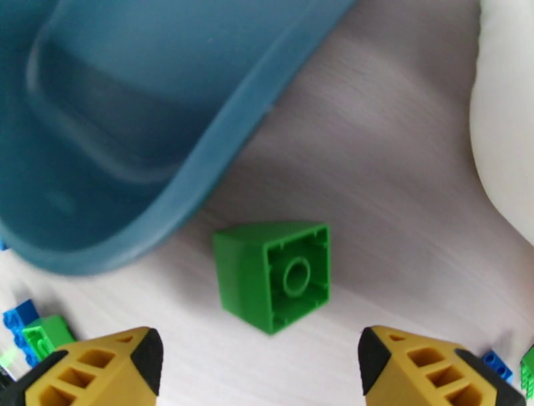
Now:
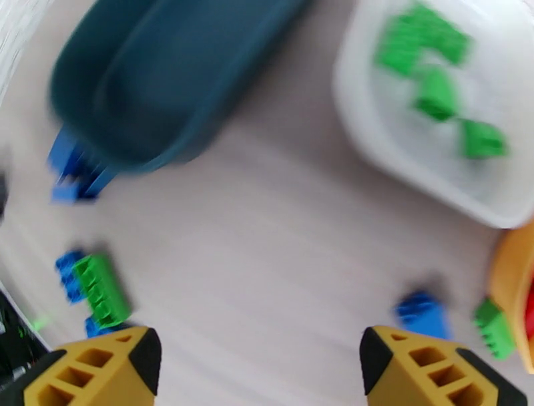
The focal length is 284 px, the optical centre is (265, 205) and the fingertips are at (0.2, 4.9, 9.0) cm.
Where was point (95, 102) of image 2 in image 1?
[27, 75]
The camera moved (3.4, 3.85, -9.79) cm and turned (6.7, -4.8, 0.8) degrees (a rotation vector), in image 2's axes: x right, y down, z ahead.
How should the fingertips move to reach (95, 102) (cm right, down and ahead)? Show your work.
Match in image 1: (27, 75)
Lens distortion: too large to triangulate
Depth ≈ 21.1 cm
Right of the camera ≈ -15.7 cm
Down from the camera ≈ -9.6 cm
Offset = (right, down, depth) - fingertips = (-15.7, -9.6, 21.1) - (0.2, 4.9, 9.0) = (-15.9, -14.5, 12.1) cm
If I closed now, would that point be between the fingertips? no
